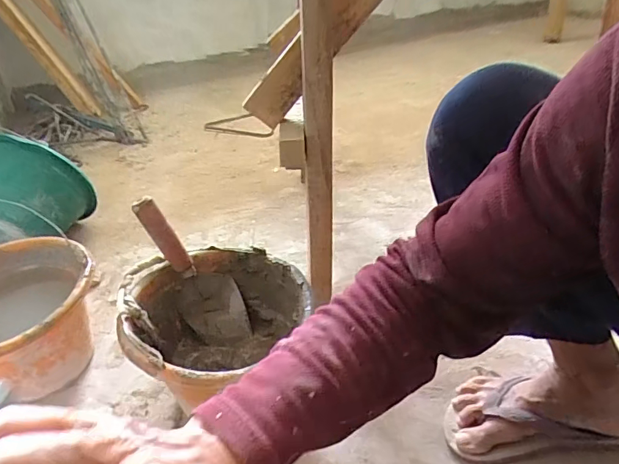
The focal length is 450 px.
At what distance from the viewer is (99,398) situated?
0.669m

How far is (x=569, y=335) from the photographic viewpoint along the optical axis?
1.774 ft

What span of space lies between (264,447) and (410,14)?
98.96 inches

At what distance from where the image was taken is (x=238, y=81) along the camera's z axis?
182.4cm

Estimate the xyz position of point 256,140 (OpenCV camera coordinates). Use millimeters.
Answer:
(-169, -292, 1430)

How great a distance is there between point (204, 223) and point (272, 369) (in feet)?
2.641

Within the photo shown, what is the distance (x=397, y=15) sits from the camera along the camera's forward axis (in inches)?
89.89

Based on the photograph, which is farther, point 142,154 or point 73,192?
point 142,154

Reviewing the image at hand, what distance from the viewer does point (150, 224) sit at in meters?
0.588

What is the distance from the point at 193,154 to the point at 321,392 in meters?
1.187

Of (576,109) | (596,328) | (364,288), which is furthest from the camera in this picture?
(596,328)

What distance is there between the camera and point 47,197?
0.855m

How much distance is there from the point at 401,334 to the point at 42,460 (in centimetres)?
24.1

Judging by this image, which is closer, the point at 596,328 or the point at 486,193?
the point at 486,193

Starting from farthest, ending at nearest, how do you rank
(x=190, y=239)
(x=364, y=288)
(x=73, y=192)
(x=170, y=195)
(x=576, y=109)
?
(x=170, y=195)
(x=190, y=239)
(x=73, y=192)
(x=364, y=288)
(x=576, y=109)

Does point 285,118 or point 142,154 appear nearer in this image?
point 285,118

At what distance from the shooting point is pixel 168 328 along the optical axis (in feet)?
2.179

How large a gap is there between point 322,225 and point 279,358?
436 millimetres

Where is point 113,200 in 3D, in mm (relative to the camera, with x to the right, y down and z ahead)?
(-507, -82, 1142)

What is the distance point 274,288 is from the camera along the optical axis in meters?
0.662

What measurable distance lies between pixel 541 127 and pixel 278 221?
0.813 metres

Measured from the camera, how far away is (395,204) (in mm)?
1115

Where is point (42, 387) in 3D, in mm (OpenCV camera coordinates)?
(-390, 228, 636)
